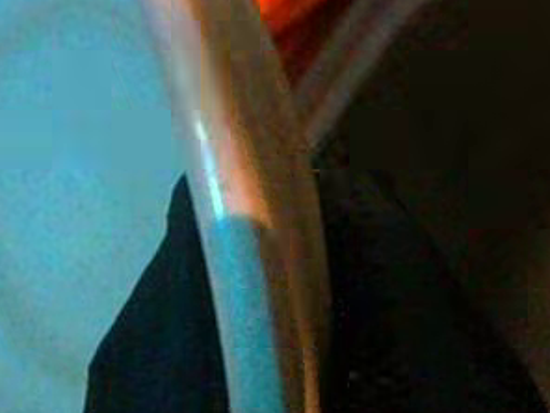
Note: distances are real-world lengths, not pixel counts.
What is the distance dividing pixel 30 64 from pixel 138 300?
2.48 inches

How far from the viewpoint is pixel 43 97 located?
11.9cm

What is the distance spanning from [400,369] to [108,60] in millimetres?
66

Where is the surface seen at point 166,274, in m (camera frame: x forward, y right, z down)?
(0.070, -0.010, 0.006)

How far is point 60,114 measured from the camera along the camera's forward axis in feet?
0.390

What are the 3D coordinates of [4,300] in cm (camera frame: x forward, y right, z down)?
(14.0, -5.2, 1.8)

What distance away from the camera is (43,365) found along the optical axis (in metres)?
0.136

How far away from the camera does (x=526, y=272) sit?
0.347 metres

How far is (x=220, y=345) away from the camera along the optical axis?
64 mm

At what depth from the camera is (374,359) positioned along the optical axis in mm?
65

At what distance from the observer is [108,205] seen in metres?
0.120

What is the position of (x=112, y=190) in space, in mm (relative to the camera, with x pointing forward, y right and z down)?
(118, -27, -3)

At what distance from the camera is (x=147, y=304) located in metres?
0.069

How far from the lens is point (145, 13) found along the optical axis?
52 mm
